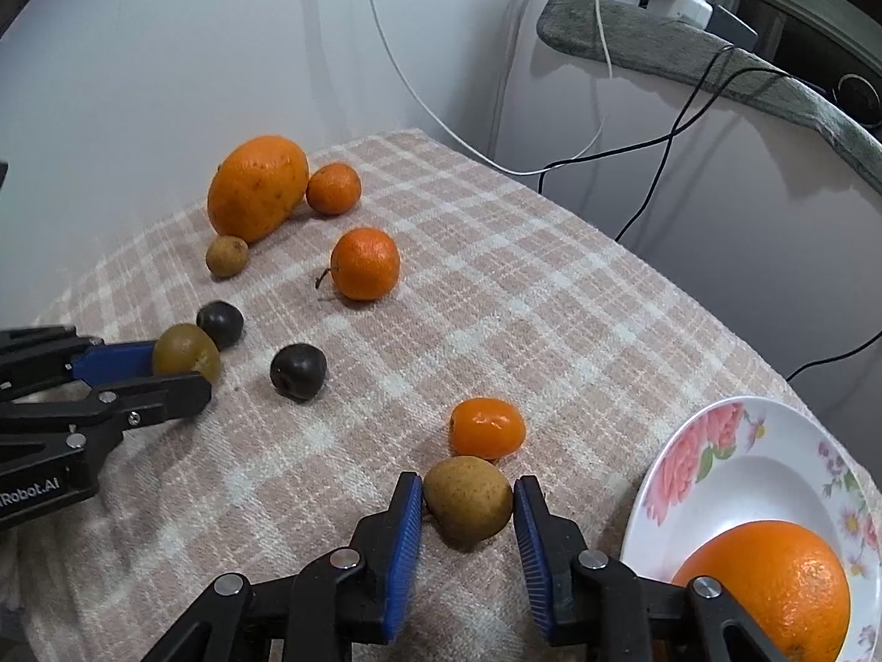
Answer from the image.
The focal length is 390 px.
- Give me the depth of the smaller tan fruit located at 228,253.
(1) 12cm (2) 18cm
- (2)
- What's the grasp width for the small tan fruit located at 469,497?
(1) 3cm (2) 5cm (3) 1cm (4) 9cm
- (1)
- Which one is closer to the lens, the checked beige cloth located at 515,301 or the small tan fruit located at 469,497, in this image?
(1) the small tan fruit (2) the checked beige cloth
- (1)
